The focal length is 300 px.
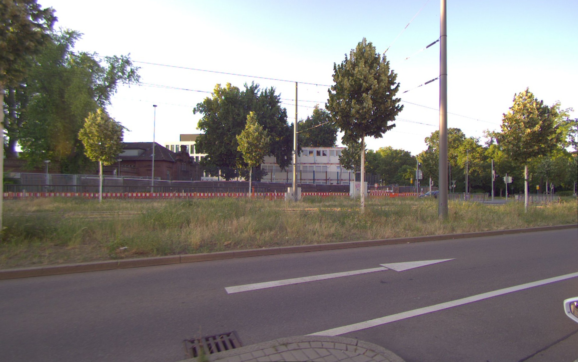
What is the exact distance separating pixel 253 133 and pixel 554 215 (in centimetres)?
1802

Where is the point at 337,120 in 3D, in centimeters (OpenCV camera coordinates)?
(152, -201, 988)

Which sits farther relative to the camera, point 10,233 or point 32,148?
point 32,148

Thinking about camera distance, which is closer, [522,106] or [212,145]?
[522,106]

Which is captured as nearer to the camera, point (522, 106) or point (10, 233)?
point (10, 233)

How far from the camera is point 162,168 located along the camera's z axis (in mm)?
57233

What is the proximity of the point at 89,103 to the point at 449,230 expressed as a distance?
136 feet

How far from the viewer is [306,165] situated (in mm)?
53961

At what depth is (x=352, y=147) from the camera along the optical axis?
88.1 feet

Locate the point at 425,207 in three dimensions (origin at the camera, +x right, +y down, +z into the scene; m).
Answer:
(6.68, 1.19, 14.77)

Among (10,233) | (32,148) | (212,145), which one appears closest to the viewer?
(10,233)

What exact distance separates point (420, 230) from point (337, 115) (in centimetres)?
424

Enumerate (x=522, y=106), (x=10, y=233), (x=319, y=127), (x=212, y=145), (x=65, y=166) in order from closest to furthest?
1. (x=10, y=233)
2. (x=522, y=106)
3. (x=65, y=166)
4. (x=212, y=145)
5. (x=319, y=127)

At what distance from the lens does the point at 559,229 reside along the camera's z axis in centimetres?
1043

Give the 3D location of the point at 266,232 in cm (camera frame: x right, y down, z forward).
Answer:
(-64, 122, 766)

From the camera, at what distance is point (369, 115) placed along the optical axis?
377 inches

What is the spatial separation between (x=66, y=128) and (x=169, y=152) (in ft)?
78.7

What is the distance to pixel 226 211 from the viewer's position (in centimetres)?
941

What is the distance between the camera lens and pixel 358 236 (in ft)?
25.5

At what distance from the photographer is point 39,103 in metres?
37.3

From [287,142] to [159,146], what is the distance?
30.4 m

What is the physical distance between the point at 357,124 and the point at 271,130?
105 feet

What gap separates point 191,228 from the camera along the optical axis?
760 cm
